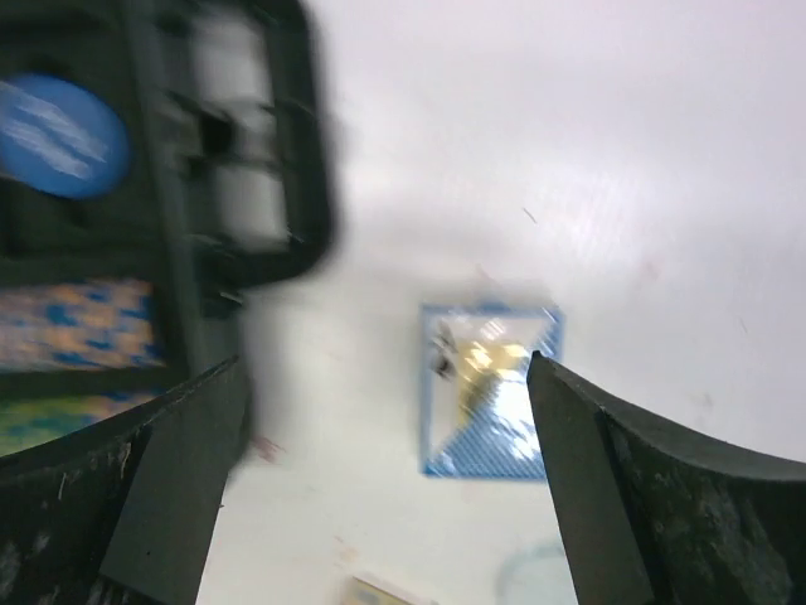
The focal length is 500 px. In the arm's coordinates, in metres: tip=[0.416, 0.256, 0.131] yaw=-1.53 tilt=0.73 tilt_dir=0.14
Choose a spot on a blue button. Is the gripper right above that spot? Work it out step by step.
Blue button: at (63, 139)
Where the gripper would land: (413, 310)
Error right in the image ≈ -0.146 m
Error up in the image ≈ 0.083 m
Image right, in the arm's axes = (cos(yaw), sin(yaw)) = (cos(-1.53), sin(-1.53)) = (0.041, -0.999)
Image up, in the arm's axes = (-sin(yaw), cos(yaw)) = (0.999, 0.041)
Move = error right * image right + error up * image up = -0.146 * (0.041, -0.999) + 0.083 * (0.999, 0.041) = (0.077, 0.149) m
Goal = tip + move = (0.416, 0.256) + (0.077, 0.149) = (0.493, 0.405) m
Distance to move = sqrt(0.077^2 + 0.149^2) = 0.168 m
Lined up (within 0.02 m)? 0.168 >= 0.02, so no
